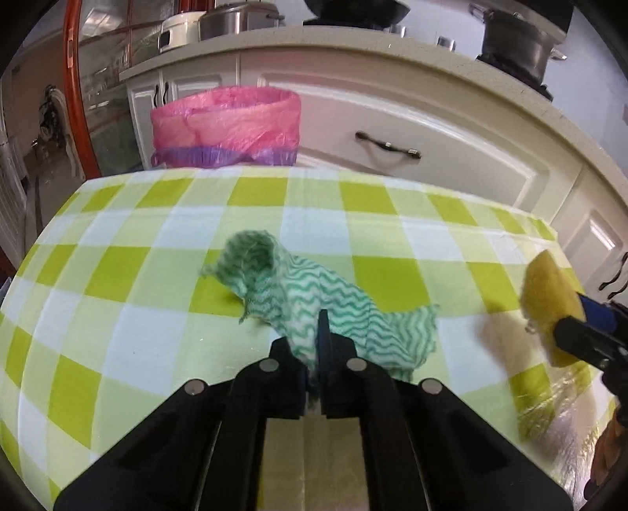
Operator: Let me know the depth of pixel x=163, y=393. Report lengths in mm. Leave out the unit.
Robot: 102
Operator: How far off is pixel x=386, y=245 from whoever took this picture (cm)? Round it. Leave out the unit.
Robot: 20
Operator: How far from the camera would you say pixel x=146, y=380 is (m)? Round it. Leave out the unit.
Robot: 0.10
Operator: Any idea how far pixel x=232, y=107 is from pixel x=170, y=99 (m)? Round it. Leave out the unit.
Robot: 0.60
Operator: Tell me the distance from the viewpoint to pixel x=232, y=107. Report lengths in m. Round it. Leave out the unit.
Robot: 0.24
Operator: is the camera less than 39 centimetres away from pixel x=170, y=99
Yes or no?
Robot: no
